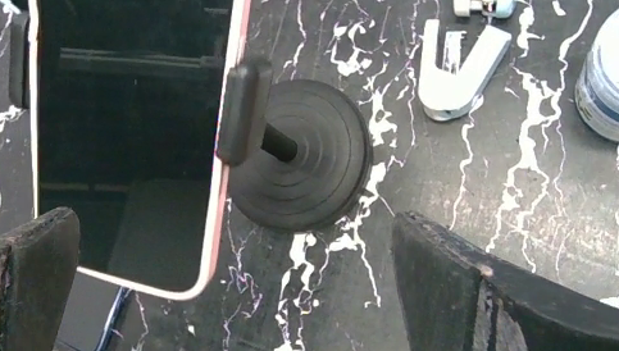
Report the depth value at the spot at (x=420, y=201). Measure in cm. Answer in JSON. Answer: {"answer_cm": 37.9}
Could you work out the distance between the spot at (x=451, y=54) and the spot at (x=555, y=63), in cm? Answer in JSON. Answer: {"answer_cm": 6.6}
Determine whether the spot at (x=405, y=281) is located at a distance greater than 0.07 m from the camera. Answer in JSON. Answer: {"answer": true}
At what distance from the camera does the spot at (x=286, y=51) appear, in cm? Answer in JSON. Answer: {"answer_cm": 42.8}
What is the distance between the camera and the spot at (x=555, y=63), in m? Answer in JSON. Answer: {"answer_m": 0.370}
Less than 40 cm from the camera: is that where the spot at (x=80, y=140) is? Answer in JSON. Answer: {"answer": true}
